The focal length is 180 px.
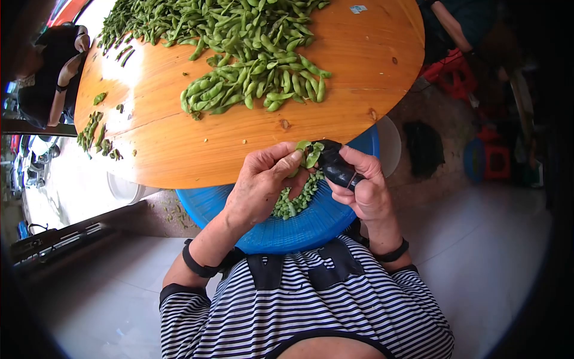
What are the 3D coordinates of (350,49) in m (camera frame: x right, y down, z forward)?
(0.138, -0.227, 0.273)

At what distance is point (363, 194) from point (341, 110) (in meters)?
0.151

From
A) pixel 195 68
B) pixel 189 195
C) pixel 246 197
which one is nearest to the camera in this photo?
pixel 246 197

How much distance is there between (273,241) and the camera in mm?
348

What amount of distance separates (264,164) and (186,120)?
6.96 inches

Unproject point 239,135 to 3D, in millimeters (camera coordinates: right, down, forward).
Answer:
(-60, -53, 285)

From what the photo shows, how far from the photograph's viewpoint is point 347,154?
220 mm

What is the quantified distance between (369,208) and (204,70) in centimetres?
34.6

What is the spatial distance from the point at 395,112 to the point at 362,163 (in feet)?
3.671

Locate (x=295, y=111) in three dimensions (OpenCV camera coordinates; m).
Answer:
(0.029, -0.094, 0.283)

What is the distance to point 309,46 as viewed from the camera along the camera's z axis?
275mm

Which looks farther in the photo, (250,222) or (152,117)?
(152,117)

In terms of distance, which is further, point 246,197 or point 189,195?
point 189,195

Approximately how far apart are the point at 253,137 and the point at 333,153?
0.130 m

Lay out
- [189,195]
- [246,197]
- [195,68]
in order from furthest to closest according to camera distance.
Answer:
[189,195], [195,68], [246,197]

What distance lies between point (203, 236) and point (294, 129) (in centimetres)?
21.2

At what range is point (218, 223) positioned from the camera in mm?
219

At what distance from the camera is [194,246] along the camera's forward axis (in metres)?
0.237

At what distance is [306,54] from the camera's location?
276mm

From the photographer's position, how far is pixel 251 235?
1.192ft

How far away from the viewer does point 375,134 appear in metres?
0.311

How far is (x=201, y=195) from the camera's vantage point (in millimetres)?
353
